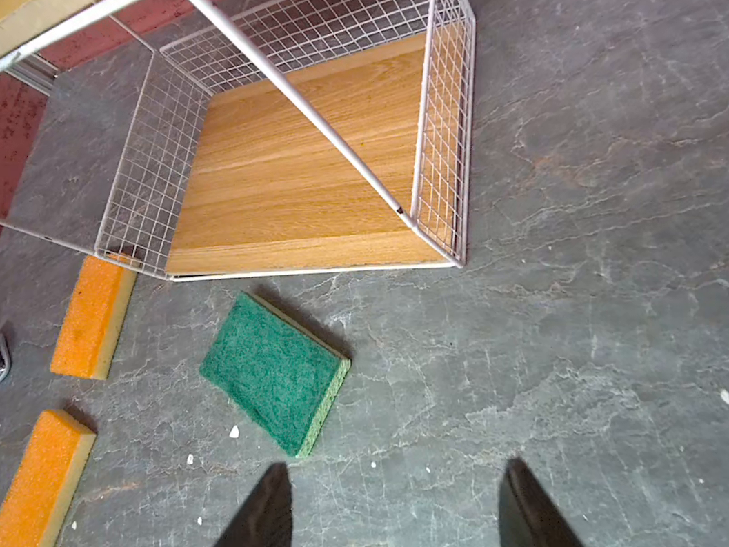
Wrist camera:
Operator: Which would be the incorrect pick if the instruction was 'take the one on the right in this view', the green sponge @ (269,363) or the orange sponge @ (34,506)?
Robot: the orange sponge
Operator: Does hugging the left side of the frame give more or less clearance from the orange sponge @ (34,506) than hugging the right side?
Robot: less
